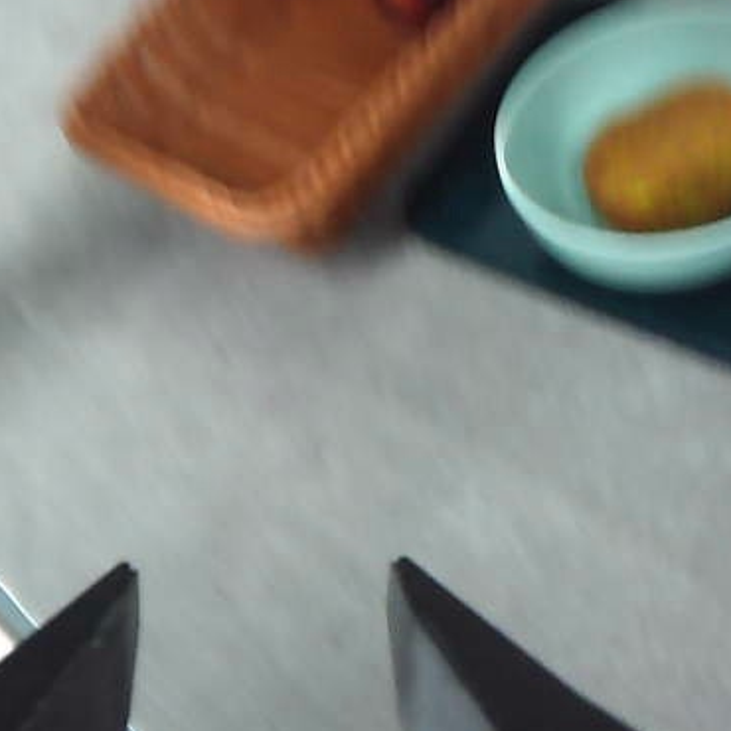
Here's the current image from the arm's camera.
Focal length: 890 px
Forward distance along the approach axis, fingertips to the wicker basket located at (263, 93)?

43.4cm

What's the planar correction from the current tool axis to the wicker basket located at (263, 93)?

Right: 0.3cm and up: 3.8cm

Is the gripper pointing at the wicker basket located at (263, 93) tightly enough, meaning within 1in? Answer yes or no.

No

